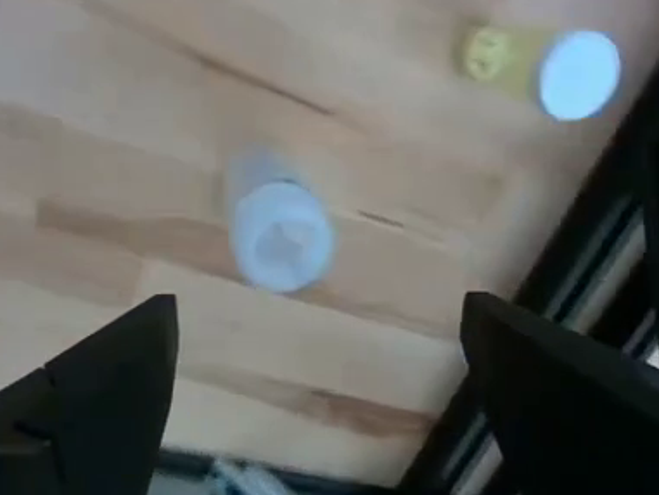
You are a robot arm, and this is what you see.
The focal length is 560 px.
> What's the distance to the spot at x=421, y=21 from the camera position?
around 21.6 centimetres
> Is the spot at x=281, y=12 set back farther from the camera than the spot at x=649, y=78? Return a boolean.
false
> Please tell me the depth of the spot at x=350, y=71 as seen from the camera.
around 21.8 centimetres
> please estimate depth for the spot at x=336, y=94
around 22.1 centimetres
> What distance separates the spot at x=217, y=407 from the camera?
around 28.0 centimetres
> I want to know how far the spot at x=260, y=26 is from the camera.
around 20.3 centimetres
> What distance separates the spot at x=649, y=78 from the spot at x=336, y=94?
around 13.6 centimetres
